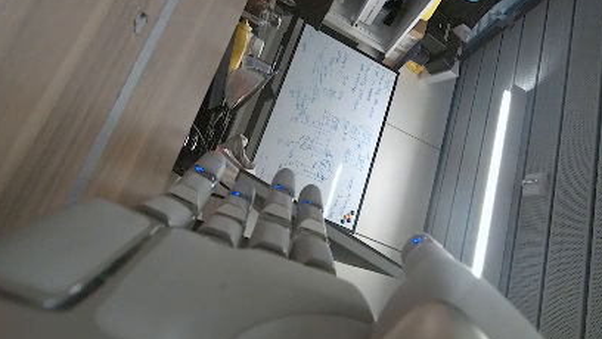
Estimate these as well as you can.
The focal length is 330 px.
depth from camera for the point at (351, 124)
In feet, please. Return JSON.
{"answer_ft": 7.5}
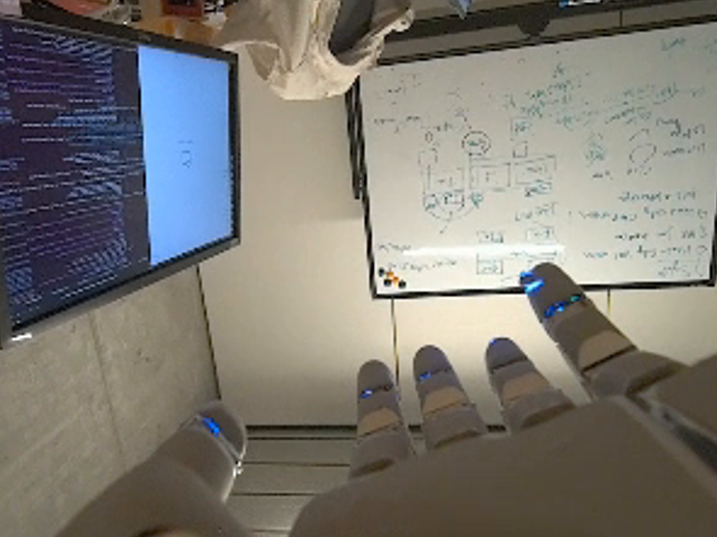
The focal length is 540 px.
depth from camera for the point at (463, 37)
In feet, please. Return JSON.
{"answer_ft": 6.2}
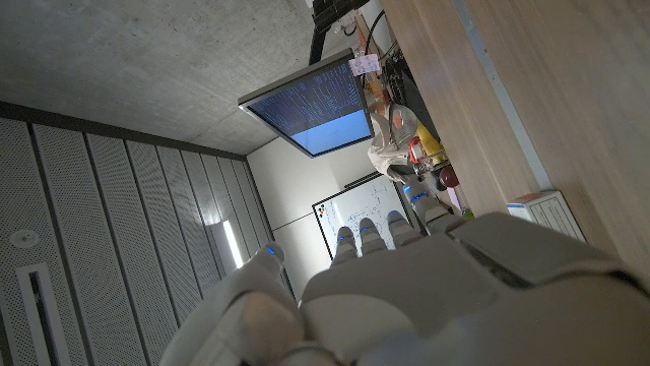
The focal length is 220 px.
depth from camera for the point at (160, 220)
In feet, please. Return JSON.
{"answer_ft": 4.9}
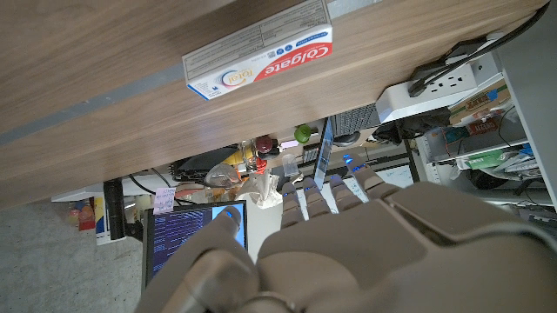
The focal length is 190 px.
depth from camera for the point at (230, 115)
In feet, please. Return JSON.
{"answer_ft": 1.1}
